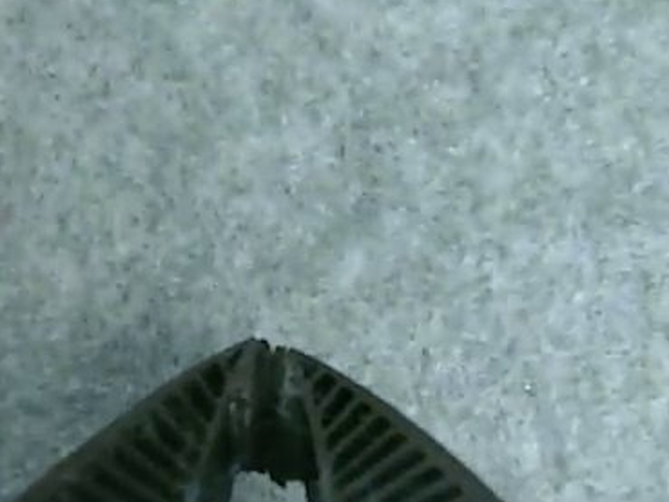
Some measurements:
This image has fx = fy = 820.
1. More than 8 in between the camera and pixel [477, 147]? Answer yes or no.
no
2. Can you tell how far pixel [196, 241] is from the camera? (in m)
0.143 m
